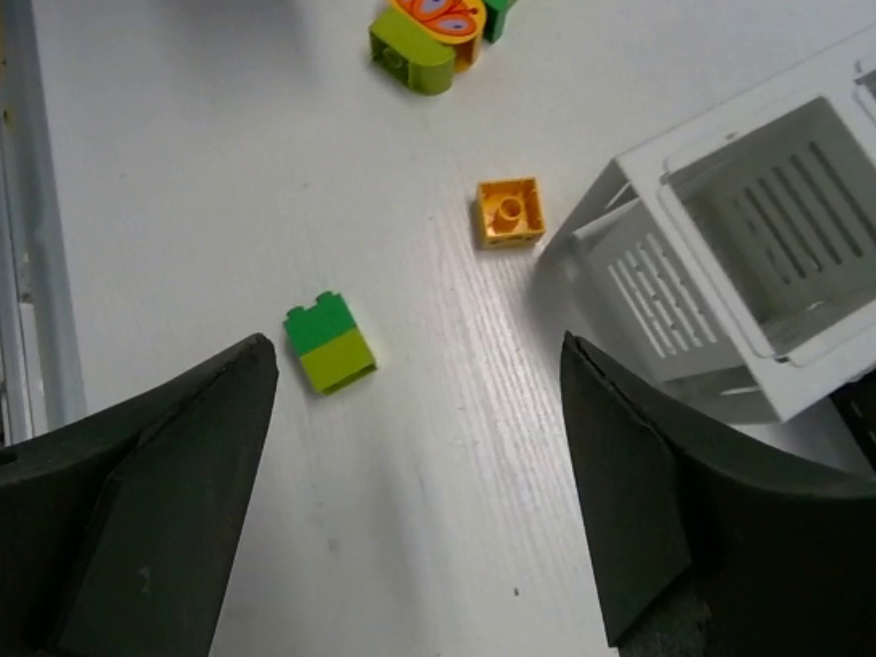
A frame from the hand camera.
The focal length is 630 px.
<question>Moving the center of a region of interest from the orange brick located at (508,211) over to the green-and-lime brick located at (330,342), is the horizontal move to the left or right?</question>
<answer>Left.</answer>
<question>If you swept your eyes up from the bottom edge of the picture, which of the orange brick located at (508,211) or the green-and-lime brick located at (330,342) would you come to first?</question>
<answer>The green-and-lime brick.</answer>
<question>If the white bin located at (661,296) swapped spots with whatever lies at the centre of the frame, would the centre item head right or left?</question>
<answer>Right.</answer>
<question>If a person looks straight into the lens, is the green-and-lime brick located at (330,342) on their right side relative to the orange brick located at (508,211)?</question>
<answer>Yes.</answer>
